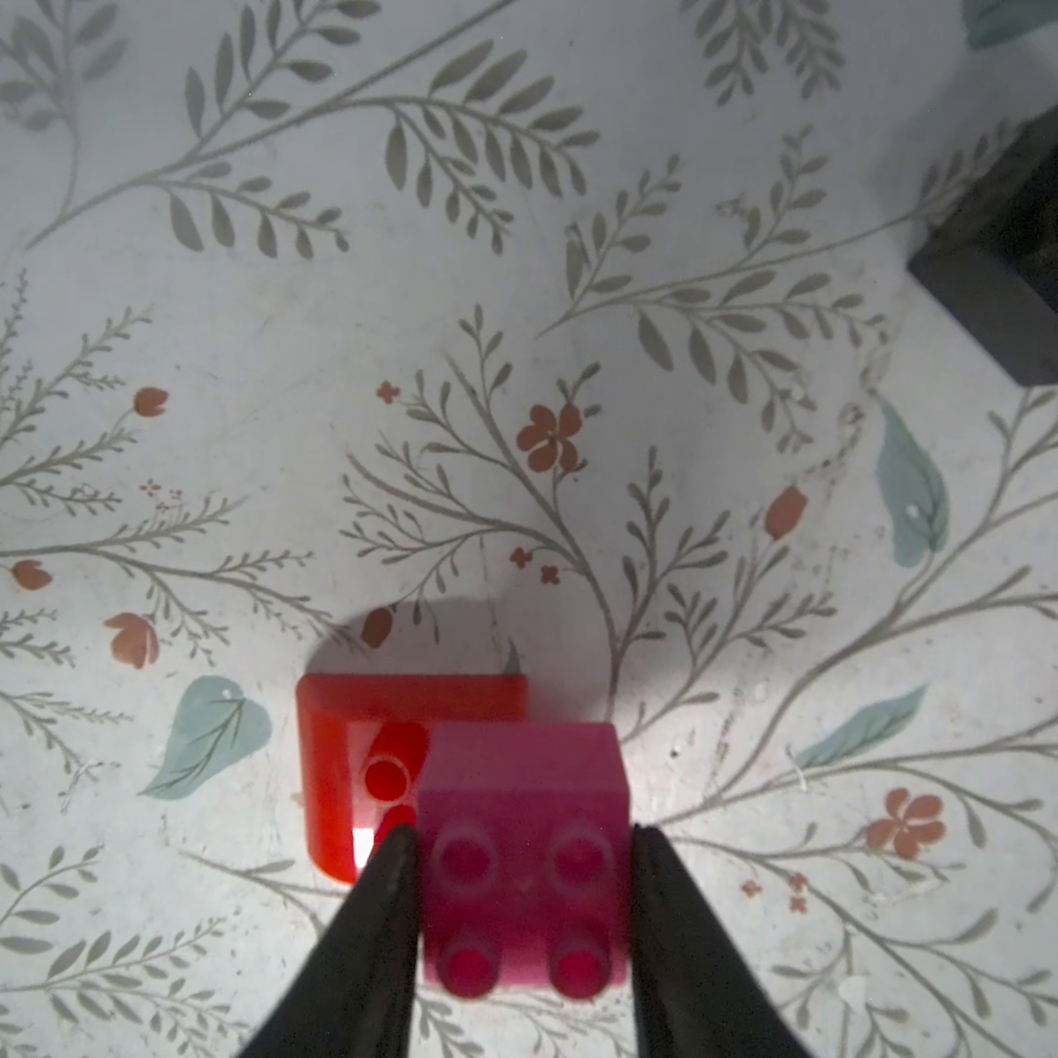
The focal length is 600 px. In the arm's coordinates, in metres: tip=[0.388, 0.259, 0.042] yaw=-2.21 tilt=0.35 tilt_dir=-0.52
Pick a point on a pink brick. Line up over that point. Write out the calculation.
Pink brick: at (524, 782)
Going straight down, the gripper lands at: (536, 862)
Gap right in the picture ≈ -0.002 m
Gap up in the picture ≈ 0.016 m
Picture right, in the arm's axes = (cos(yaw), sin(yaw)) = (cos(-2.21), sin(-2.21)) = (-0.597, -0.803)
Picture up, in the arm's axes = (-sin(yaw), cos(yaw)) = (0.803, -0.597)
Move = gap right × picture right + gap up × picture up = -0.002 × (-0.597, -0.803) + 0.016 × (0.803, -0.597) = (0.014, -0.008) m
Target = tip + move = (0.388, 0.259) + (0.014, -0.008) = (0.402, 0.251) m
Length of the move = √(0.014² + (-0.008)²) = 0.016 m
Already lined up (within 0.02 m)? 0.016 < 0.02, so yes
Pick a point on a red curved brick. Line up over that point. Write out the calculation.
Red curved brick: at (342, 765)
Going straight down, the gripper lands at: (536, 862)
Gap right in the picture ≈ -0.038 m
Gap up in the picture ≈ 0.004 m
Picture right, in the arm's axes = (cos(yaw), sin(yaw)) = (cos(-2.21), sin(-2.21)) = (-0.597, -0.803)
Picture up, in the arm's axes = (-sin(yaw), cos(yaw)) = (0.803, -0.597)
Move = gap right × picture right + gap up × picture up = -0.038 × (-0.597, -0.803) + 0.004 × (0.803, -0.597) = (0.026, 0.028) m
Target = tip + move = (0.388, 0.259) + (0.026, 0.028) = (0.414, 0.287) m
Length of the move = √(0.026² + 0.028²) = 0.038 m
Already lined up (within 0.02 m)? 0.038 ≥ 0.02, so no
